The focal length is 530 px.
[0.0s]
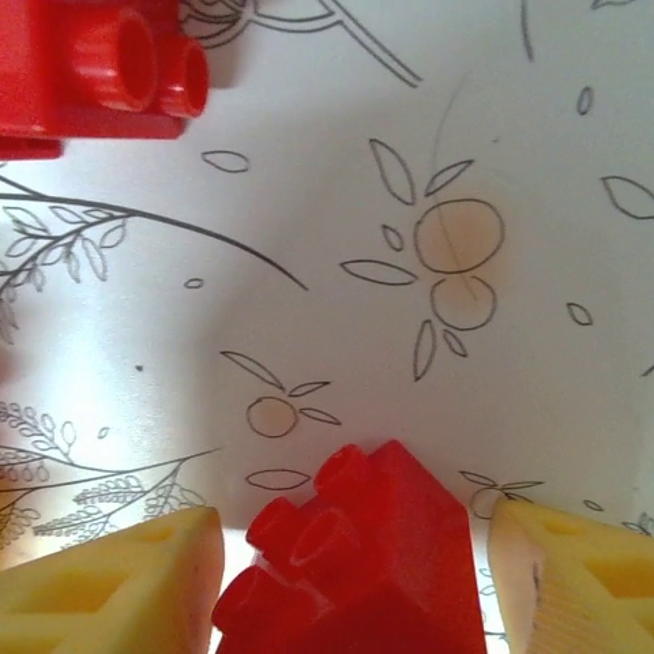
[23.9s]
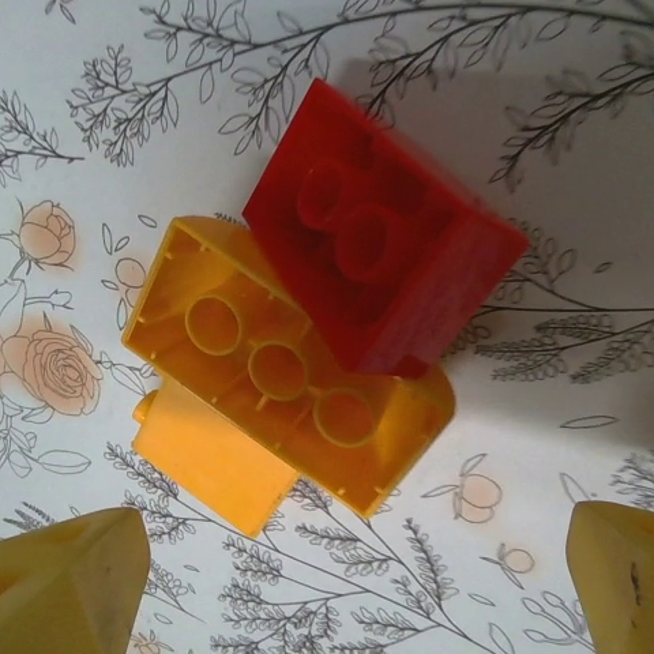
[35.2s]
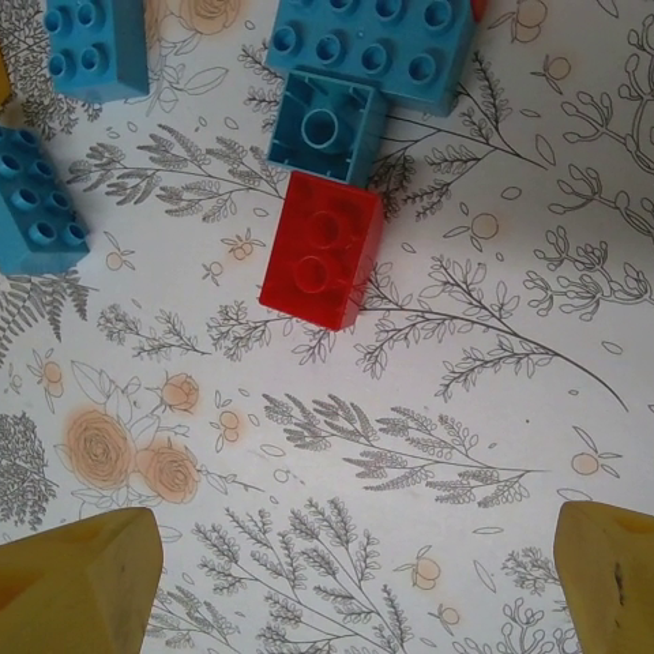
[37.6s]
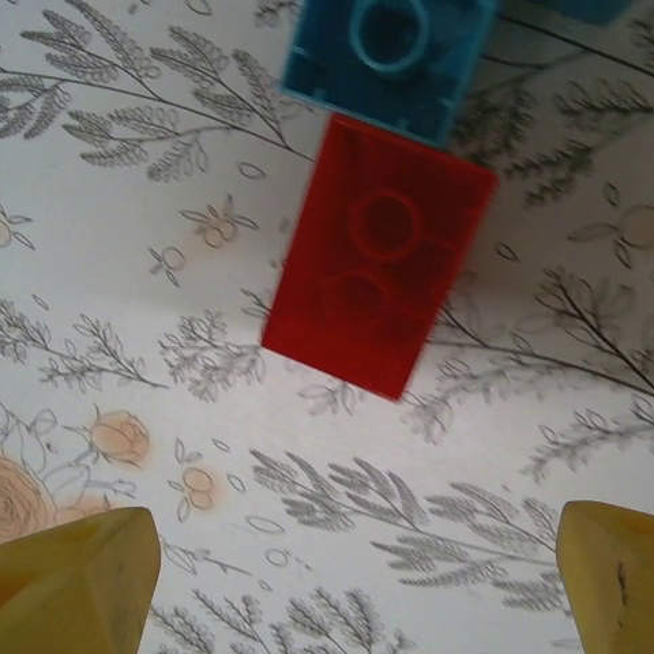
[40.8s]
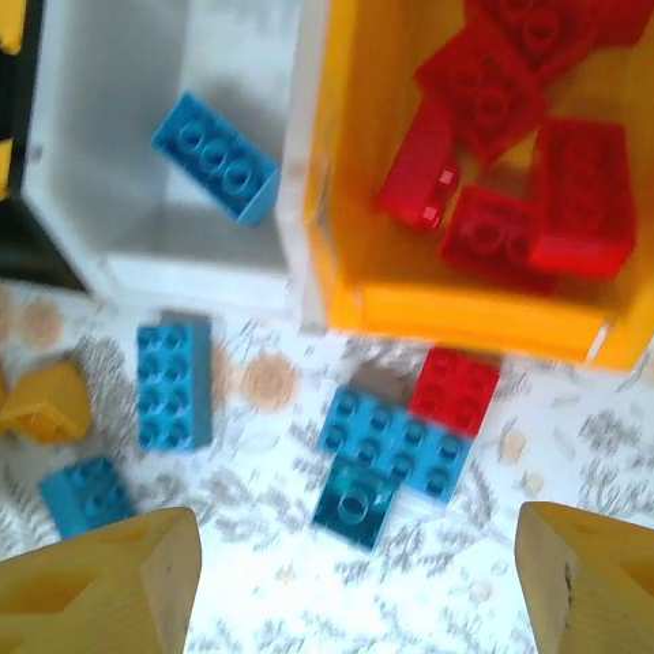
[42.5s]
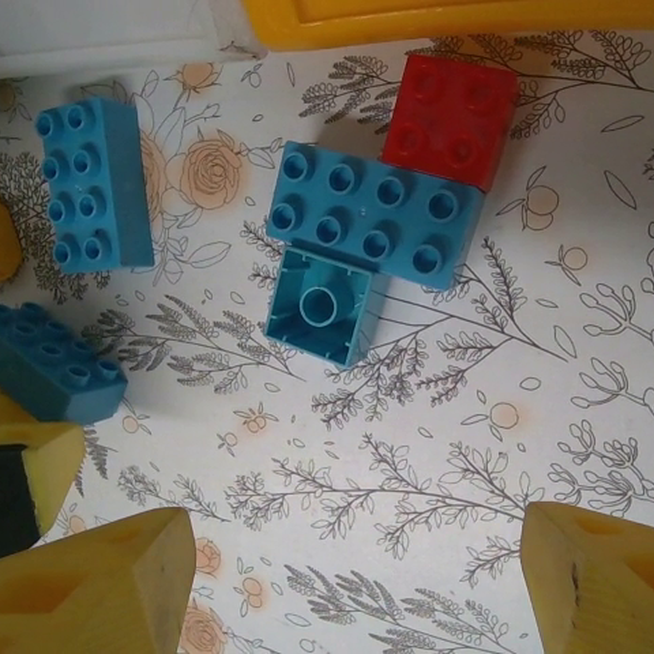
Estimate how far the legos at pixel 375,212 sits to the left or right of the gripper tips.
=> 0.7 cm to the right, more or less.
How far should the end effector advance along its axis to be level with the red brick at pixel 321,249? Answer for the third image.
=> Around 10.5 cm forward.
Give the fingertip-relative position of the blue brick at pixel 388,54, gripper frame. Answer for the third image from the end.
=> Shift 0.6 cm to the right, 7.6 cm up and 3.8 cm forward.
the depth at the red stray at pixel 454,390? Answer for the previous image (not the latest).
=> 22.6 cm, roughly.
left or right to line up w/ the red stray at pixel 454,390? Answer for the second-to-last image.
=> From what I can see, right.
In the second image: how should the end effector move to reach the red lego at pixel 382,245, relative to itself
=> Go 0.4 cm to the right, 4.7 cm up and 1.5 cm forward.
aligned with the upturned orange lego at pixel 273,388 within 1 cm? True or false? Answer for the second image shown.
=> False
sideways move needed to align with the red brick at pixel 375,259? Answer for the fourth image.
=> Estimate: 0.4 cm to the right.
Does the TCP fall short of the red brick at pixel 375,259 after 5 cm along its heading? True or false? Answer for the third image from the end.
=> False
